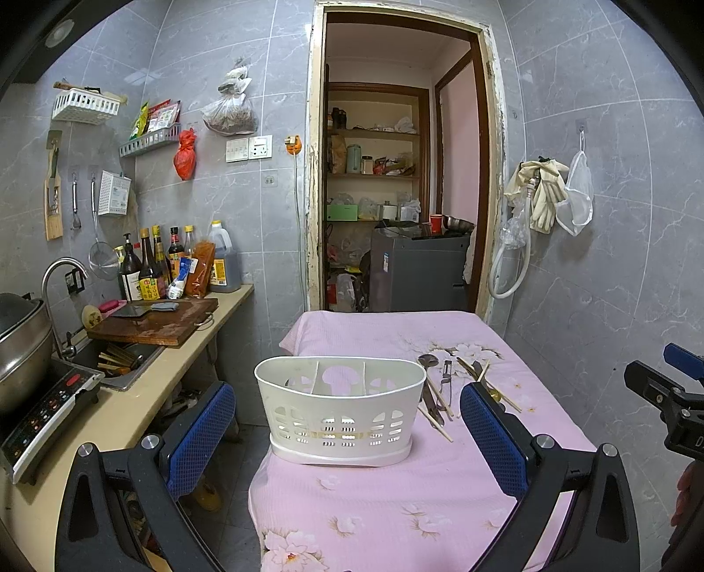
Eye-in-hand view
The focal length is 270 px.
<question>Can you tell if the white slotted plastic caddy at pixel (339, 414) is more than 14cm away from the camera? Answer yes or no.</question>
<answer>yes</answer>
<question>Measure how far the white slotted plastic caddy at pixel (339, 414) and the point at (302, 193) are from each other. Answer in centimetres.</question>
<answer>Looks like 80cm.</answer>
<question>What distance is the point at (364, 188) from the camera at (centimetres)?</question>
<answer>212cm, roughly.</answer>
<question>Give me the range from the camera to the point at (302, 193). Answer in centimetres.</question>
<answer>Close to 87cm.</answer>
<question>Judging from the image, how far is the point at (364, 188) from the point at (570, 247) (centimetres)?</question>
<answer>Approximately 177cm.</answer>
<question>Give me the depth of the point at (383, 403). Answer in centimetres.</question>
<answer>That's 26cm.</answer>
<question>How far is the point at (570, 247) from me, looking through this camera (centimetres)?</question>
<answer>Estimated at 64cm.</answer>
